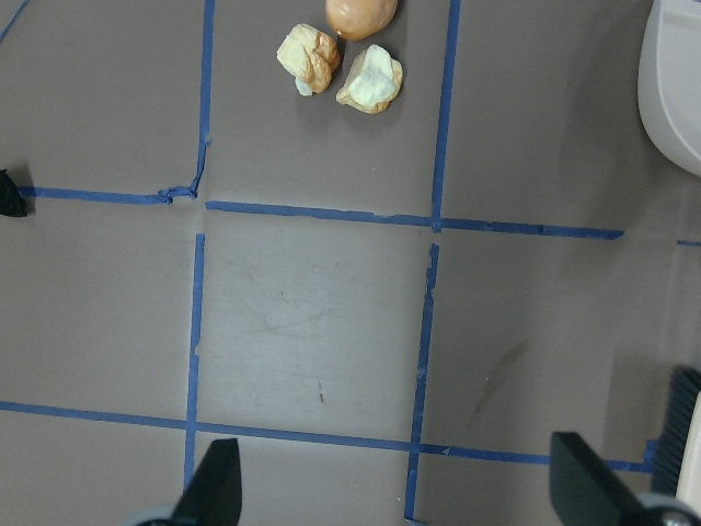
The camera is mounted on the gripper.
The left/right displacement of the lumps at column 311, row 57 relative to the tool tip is 5.3 cm left.
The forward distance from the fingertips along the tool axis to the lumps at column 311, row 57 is 32.6 cm.
